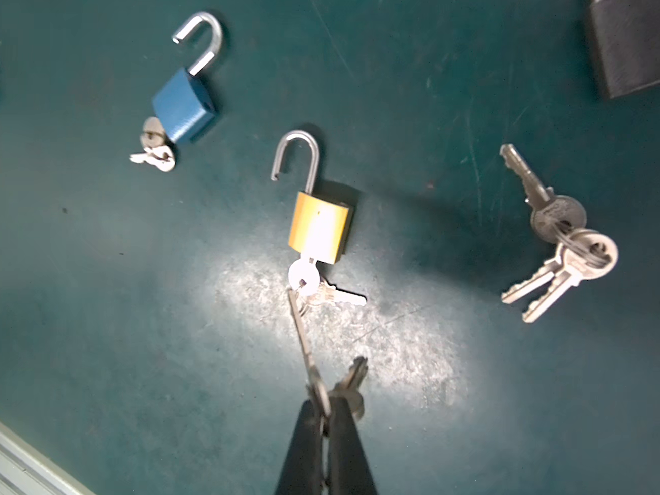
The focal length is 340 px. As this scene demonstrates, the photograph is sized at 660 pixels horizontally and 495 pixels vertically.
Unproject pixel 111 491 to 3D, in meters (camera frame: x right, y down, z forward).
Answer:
(-0.154, 0.159, 0.248)

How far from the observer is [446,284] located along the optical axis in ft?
0.471

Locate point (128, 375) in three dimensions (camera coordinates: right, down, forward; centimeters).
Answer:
(-12.7, 7.5, 21.8)

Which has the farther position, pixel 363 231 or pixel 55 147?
pixel 55 147

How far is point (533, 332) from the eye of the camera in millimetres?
137

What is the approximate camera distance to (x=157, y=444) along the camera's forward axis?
223 millimetres

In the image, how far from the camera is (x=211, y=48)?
0.149m

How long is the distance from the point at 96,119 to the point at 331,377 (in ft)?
0.603

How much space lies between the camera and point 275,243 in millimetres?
166

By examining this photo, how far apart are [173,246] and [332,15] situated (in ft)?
0.441

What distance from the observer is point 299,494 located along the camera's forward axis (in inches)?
2.72

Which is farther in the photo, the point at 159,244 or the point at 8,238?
the point at 8,238

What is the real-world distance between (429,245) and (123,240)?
0.170m

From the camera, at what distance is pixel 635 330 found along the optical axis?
4.95 inches

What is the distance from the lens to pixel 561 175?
12.2cm

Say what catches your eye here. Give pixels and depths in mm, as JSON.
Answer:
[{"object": "inserted key", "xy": [303, 275], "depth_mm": 158}]

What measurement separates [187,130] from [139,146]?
0.042 m

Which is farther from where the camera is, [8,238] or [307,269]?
[8,238]
